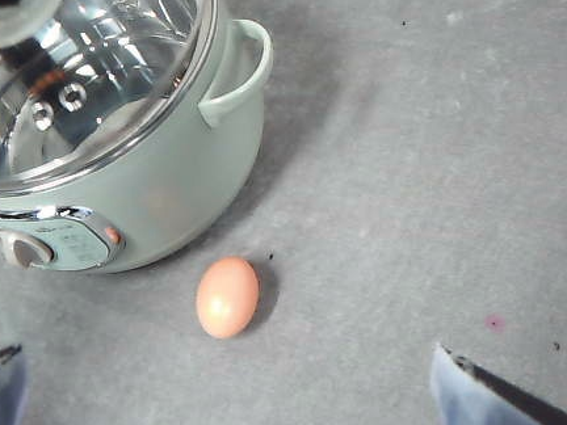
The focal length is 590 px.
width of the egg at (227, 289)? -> Roughly 4.2 centimeters.
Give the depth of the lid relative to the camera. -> Roughly 47.1 centimeters.
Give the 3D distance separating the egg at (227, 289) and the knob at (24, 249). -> Roughly 13.7 centimeters.
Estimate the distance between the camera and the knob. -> Roughly 39.3 centimeters.
